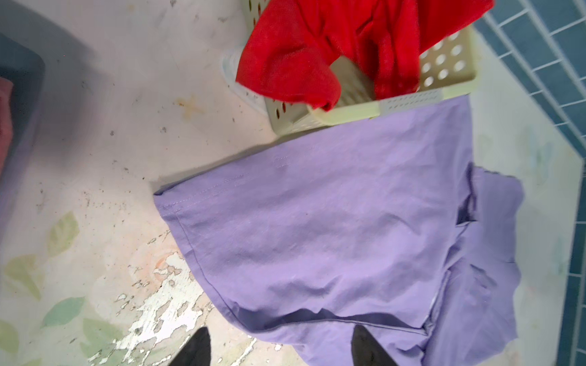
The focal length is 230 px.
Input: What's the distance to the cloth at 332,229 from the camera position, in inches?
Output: about 10.6 in
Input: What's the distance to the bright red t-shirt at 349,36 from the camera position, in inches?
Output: about 10.3 in
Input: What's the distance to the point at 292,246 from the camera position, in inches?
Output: about 9.6 in
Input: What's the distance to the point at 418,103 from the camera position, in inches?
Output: about 8.4 in
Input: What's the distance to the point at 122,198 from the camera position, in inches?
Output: about 7.0 in
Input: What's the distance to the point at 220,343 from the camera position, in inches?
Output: about 8.1 in
